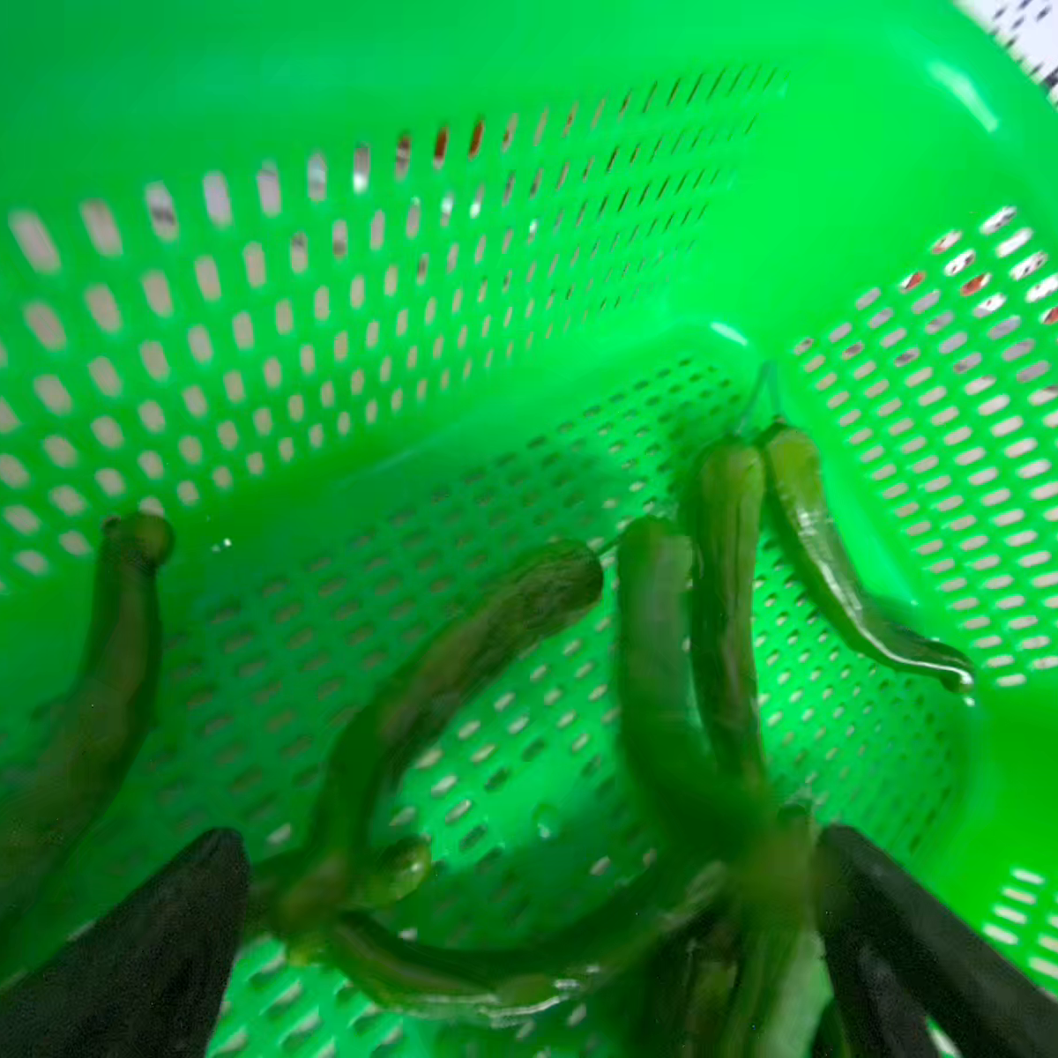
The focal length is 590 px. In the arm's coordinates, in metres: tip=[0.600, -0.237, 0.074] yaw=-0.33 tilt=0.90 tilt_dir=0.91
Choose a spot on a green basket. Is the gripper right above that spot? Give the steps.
Green basket: pixel (353, 280)
Spot straight below the gripper: (444, 830)
Error right in the picture ≈ -0.035 m
Error up in the picture ≈ 0.094 m
Picture right, in the arm's axes = (cos(yaw), sin(yaw)) = (cos(-0.33), sin(-0.33)) = (0.946, -0.324)
Picture up, in the arm's axes = (-sin(yaw), cos(yaw)) = (0.324, 0.946)
Move = error right · picture right + error up · picture up = -0.035 · (0.946, -0.324) + 0.094 · (0.324, 0.946) = (-0.003, 0.100) m
Goal = tip + move = (0.600, -0.237) + (-0.003, 0.100) = (0.597, -0.137) m
Distance to move = √((-0.003)² + 0.100²) = 0.100 m
Lined up (within 0.02 m)? 0.100 ≥ 0.02, so no
